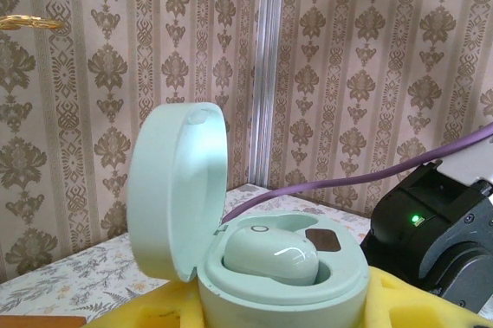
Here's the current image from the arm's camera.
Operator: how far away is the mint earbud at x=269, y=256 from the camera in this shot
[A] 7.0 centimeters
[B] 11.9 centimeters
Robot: A
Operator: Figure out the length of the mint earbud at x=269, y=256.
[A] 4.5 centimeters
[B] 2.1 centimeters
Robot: B
